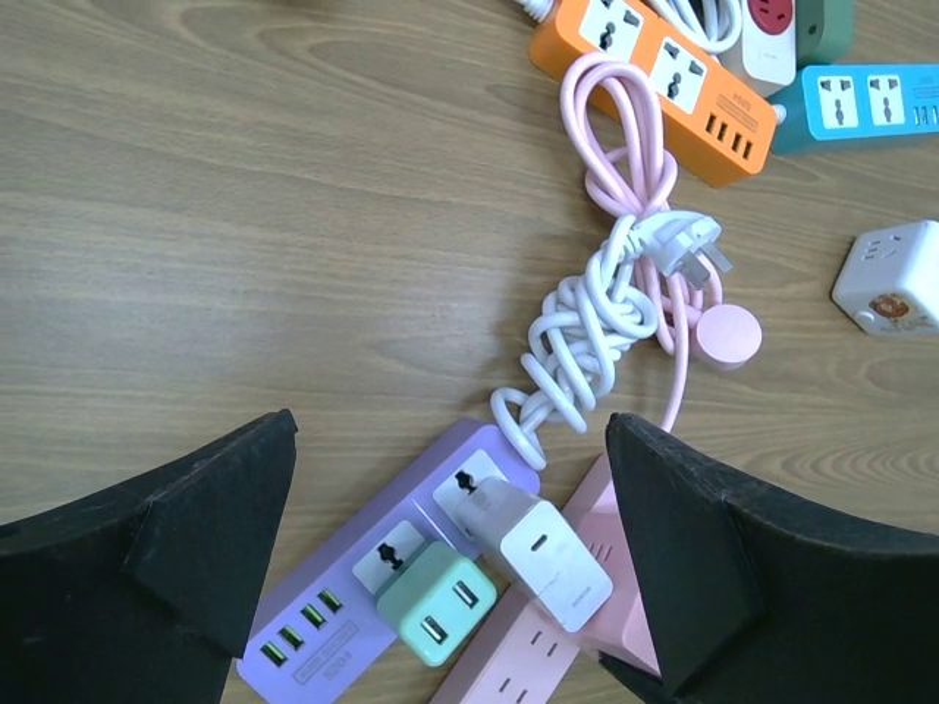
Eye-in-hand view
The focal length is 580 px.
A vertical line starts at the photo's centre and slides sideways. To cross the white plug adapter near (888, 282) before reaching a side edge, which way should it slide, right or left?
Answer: right
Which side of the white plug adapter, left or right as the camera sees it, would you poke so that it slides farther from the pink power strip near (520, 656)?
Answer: left
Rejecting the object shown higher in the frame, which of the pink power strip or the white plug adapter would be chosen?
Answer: the pink power strip
